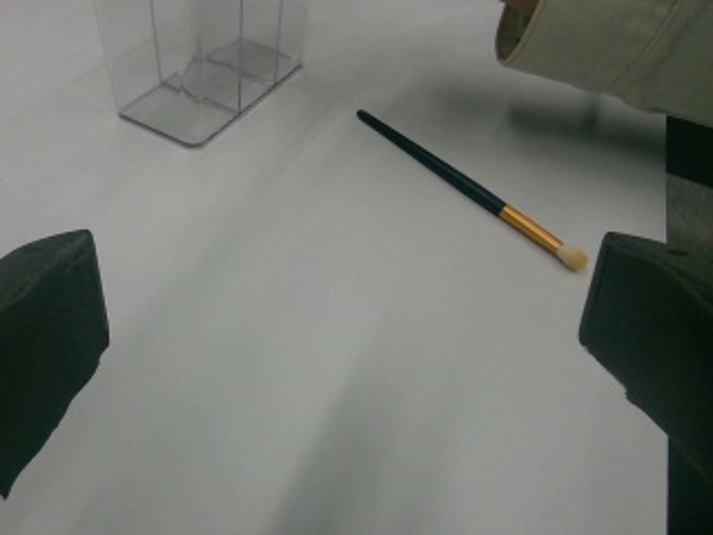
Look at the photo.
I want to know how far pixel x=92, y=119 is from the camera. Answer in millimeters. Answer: 261 mm
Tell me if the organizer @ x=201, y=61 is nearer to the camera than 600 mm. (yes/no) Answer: Yes
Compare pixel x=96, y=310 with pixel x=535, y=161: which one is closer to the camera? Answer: Pixel x=96, y=310
